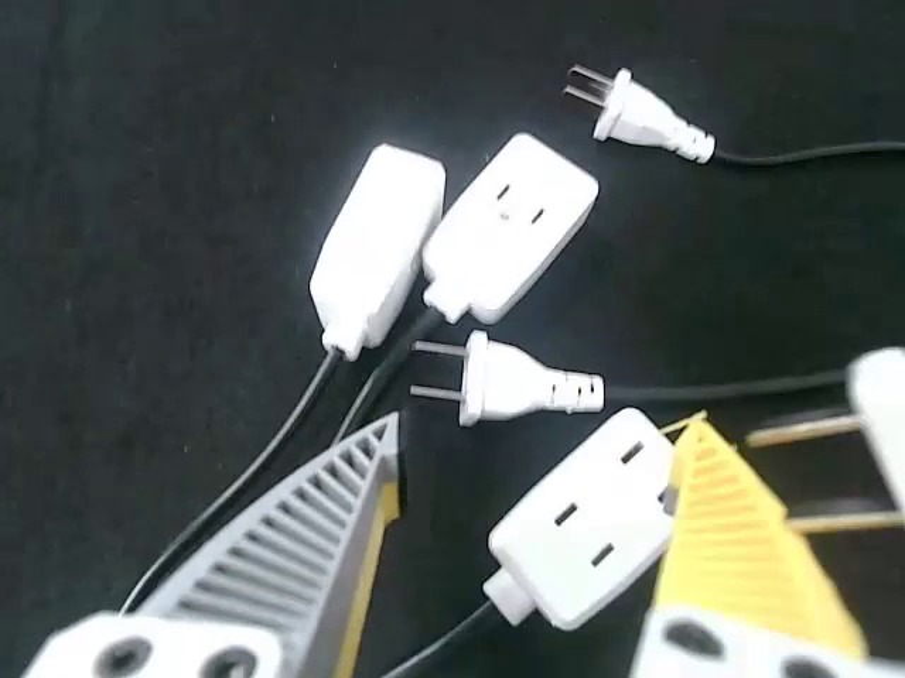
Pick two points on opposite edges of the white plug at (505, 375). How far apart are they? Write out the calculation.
Real span: about 2.0 cm
Opposite edges: (502, 343), (510, 416)
Apparent span = sqrt((510 - 502)^2 + (416 - 343)^2) = 73 px
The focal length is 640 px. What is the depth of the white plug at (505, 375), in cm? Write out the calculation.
Distance = focal length * real span / apparent span = 640 * 2.0 / 73 = 17.5 cm
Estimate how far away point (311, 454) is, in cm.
17.3
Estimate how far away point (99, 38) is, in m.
0.222
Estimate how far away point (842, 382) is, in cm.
19.1
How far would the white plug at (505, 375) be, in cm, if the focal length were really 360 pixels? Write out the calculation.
Distance = focal length * real span / apparent span = 360 * 2.0 / 73 = 9.9 cm
